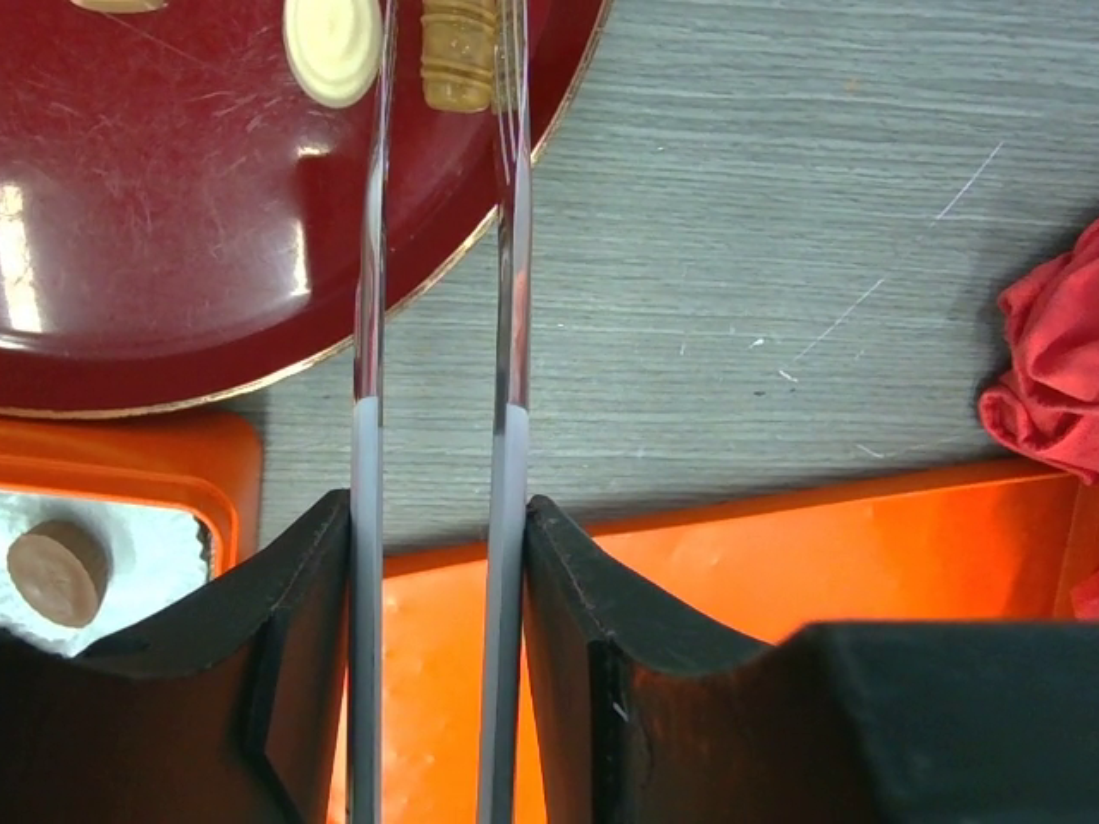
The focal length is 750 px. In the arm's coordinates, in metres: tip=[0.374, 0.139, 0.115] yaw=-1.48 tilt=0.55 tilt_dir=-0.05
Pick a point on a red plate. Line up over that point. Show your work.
Red plate: at (47, 215)
Spot straight below the gripper: (412, 376)
Error right in the picture: about -0.106 m
Error up in the picture: about 0.053 m
Picture right, in the arm's axes = (cos(yaw), sin(yaw)) = (cos(-1.48), sin(-1.48)) = (0.091, -0.996)
Picture up, in the arm's axes = (-sin(yaw), cos(yaw)) = (0.996, 0.091)
Move = error right * picture right + error up * picture up = -0.106 * (0.091, -0.996) + 0.053 * (0.996, 0.091) = (0.043, 0.110) m
New position = tip + move = (0.374, 0.139) + (0.043, 0.110) = (0.417, 0.249) m
Distance to move = sqrt(0.043^2 + 0.110^2) = 0.118 m
Lined up to begin with (within 0.02 m)? 0.118 >= 0.02, so no
